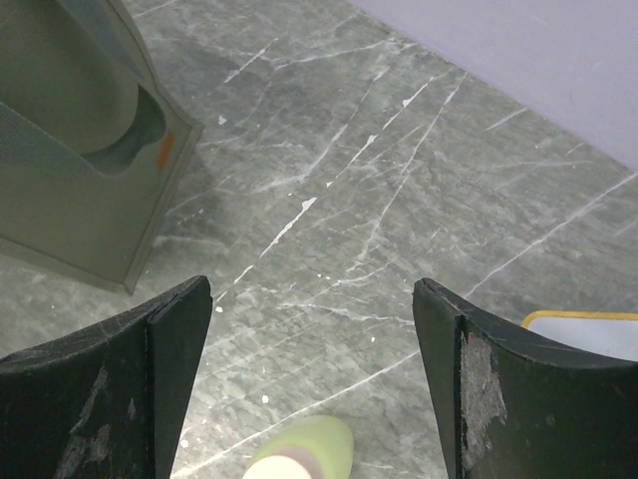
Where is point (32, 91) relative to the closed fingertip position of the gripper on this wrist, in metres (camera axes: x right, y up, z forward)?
(-0.207, 0.121, 0.128)

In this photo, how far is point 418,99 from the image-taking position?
0.523m

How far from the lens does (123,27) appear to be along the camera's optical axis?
34.2cm

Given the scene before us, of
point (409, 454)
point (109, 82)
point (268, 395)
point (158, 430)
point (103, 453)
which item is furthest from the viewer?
point (268, 395)

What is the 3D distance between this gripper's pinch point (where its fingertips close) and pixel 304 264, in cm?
31.2

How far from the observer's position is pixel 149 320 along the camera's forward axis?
96 millimetres

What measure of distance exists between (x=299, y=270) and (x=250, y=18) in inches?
16.11

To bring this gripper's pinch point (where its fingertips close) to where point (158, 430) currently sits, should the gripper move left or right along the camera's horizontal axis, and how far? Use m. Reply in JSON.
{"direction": "left", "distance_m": 0.040}

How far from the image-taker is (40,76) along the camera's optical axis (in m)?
0.279

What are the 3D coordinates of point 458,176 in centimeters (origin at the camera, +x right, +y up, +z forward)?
(16.2, 7.4, 48.1)

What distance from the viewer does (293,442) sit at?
0.276m

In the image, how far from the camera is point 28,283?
0.483 meters

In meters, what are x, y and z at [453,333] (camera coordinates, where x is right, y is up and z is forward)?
(0.034, -0.026, 0.105)

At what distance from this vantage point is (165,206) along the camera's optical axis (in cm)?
50.0

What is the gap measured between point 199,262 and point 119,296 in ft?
0.342

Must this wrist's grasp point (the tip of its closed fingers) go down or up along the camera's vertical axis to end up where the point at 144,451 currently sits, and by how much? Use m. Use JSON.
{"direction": "down", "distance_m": 0.034}

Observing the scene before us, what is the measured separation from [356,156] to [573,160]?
266 millimetres

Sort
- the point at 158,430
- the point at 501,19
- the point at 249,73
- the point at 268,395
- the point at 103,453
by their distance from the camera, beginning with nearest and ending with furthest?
the point at 103,453 < the point at 158,430 < the point at 268,395 < the point at 501,19 < the point at 249,73

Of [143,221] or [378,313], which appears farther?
[143,221]

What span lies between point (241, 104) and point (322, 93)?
11.4 centimetres

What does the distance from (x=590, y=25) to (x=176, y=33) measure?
549 millimetres

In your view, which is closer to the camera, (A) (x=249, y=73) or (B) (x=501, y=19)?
(B) (x=501, y=19)

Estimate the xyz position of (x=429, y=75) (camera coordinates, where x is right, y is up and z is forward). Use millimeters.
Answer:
(141, 221, 534)

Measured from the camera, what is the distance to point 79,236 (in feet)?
1.280

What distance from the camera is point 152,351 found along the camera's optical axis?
0.311ft

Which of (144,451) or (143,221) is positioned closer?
(144,451)

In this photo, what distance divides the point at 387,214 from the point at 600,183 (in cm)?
25.6
